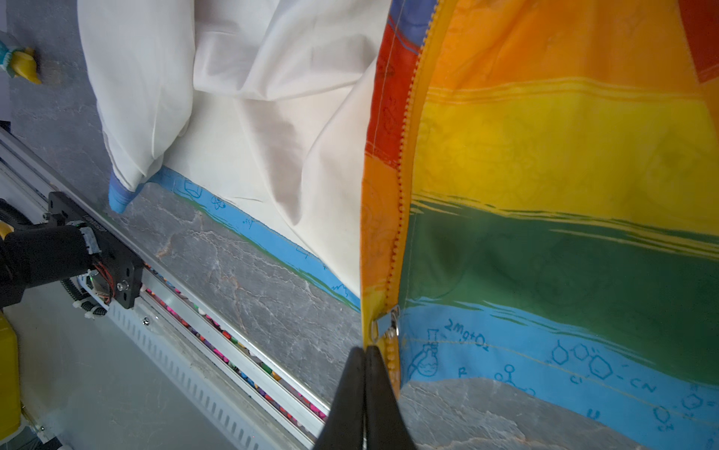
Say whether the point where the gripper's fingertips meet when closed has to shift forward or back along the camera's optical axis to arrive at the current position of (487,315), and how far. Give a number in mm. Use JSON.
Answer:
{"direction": "forward", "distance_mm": 70}

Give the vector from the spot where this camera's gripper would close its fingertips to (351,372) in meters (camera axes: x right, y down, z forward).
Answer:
(-0.002, -0.008, -0.020)

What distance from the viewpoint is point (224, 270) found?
0.838 ft

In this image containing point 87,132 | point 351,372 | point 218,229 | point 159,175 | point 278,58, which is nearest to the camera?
point 351,372

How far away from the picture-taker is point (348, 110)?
0.519ft

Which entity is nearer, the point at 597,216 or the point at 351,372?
the point at 351,372

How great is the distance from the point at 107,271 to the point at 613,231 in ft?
1.627

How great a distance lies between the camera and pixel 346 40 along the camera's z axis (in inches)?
6.40

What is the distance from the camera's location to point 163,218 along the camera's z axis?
11.08 inches

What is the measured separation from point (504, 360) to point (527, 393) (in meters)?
0.023

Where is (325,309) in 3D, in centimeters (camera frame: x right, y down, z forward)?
(-3.2, 7.4, 21.5)

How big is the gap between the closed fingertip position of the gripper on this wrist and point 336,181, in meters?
0.106

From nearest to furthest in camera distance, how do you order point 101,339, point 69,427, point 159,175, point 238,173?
point 238,173 → point 159,175 → point 101,339 → point 69,427

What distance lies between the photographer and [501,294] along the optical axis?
6.25 inches

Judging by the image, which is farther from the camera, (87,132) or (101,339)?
(101,339)

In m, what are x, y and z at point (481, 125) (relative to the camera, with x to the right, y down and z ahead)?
(0.064, -0.047, 0.137)

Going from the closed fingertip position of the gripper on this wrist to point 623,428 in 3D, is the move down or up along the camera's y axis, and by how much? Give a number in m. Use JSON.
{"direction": "down", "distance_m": 0.063}

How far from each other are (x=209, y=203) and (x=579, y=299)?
0.299 m

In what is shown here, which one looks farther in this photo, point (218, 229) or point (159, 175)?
point (159, 175)

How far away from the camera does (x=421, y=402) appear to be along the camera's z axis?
0.634 feet

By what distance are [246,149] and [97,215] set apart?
282 millimetres

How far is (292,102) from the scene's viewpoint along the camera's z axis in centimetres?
19.1

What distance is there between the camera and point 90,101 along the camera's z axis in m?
0.303

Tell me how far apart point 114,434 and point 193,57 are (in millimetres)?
550

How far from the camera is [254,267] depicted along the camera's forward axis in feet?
0.783

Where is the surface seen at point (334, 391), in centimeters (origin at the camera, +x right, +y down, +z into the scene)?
(-0.8, 4.6, 7.1)

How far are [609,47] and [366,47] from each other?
12.5 cm
